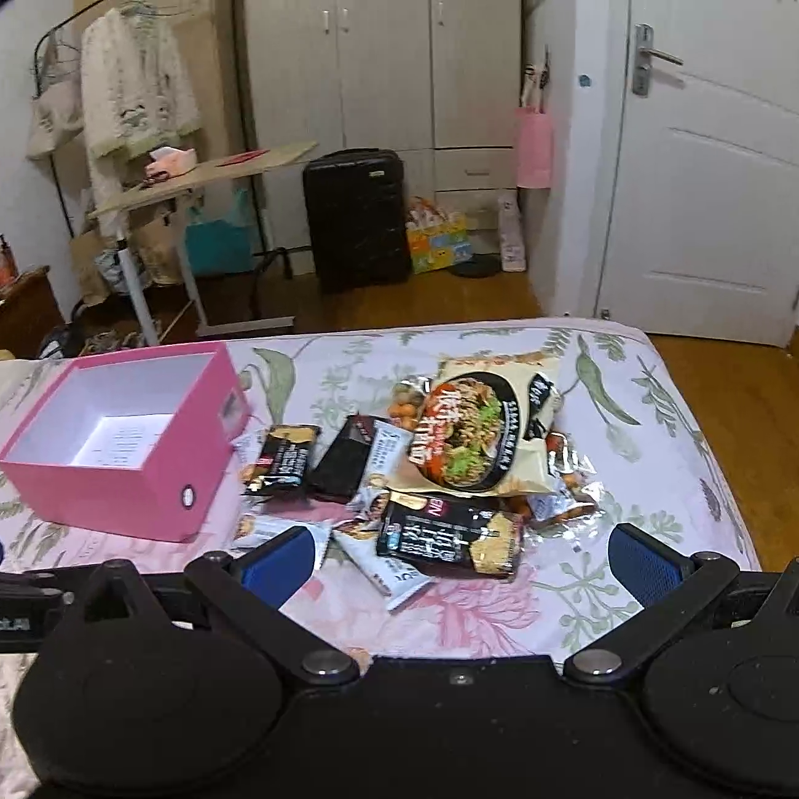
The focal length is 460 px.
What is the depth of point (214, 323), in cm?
150.7
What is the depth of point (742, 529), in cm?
44.7
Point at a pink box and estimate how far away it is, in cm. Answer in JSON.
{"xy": [123, 447], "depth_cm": 50.3}
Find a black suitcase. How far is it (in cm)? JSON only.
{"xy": [356, 198], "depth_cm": 149.8}
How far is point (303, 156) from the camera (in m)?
0.954
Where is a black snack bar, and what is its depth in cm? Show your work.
Location: (434, 531)
Endpoints: (384, 521), (521, 546)
Size in pixels = √((521 − 384)² + (546 − 521)²) = 139 px
Real size ≈ 11.6 cm
Distance from the camera = focal length × real size / size in pixels = 460 × 11.6 / 139 = 38.4 cm
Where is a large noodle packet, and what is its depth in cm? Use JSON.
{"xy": [479, 439], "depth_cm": 40.1}
